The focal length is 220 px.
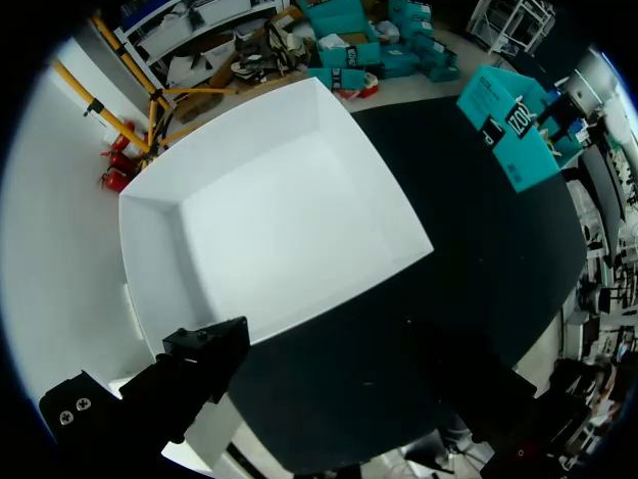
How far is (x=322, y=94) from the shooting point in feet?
0.892

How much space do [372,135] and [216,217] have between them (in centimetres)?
33.9

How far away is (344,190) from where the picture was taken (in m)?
0.365

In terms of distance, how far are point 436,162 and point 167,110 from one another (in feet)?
7.025

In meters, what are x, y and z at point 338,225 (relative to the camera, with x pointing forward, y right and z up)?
(0.355, 0.032, 0.024)

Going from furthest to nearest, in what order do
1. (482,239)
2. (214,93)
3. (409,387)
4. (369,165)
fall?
1. (214,93)
2. (482,239)
3. (409,387)
4. (369,165)

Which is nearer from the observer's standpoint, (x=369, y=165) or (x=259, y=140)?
(x=369, y=165)

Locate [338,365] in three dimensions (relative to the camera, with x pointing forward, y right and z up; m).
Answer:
(0.315, 0.031, -0.209)

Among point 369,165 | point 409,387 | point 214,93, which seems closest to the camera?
point 369,165

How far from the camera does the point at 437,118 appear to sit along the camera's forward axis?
39.5cm

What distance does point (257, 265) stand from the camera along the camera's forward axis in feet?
1.146

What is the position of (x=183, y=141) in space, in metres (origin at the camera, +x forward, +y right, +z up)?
(0.257, -0.208, 0.151)

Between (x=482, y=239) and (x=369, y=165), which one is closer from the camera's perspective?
(x=369, y=165)

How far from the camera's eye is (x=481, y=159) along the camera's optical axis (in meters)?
0.373

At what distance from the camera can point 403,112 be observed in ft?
1.307

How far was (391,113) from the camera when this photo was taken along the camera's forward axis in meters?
0.398

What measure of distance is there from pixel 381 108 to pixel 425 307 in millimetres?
417

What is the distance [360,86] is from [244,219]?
1257mm

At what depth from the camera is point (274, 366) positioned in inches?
12.53

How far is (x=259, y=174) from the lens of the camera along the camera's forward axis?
0.378m

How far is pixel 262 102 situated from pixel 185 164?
16.6 centimetres

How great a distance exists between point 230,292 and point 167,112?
1.995 metres

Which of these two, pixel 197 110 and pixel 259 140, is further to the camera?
pixel 197 110
